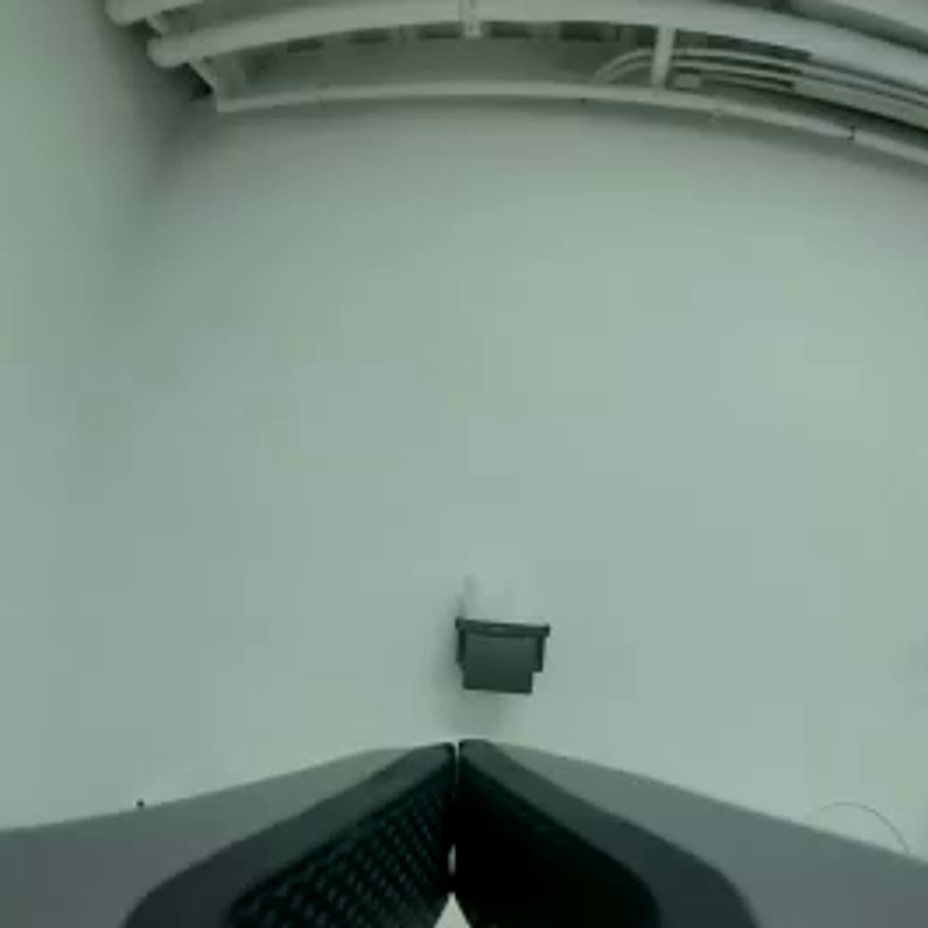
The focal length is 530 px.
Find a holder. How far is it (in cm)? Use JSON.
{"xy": [499, 646], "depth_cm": 109.4}
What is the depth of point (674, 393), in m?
1.28
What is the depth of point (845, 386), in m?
1.25
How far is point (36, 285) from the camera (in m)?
1.16
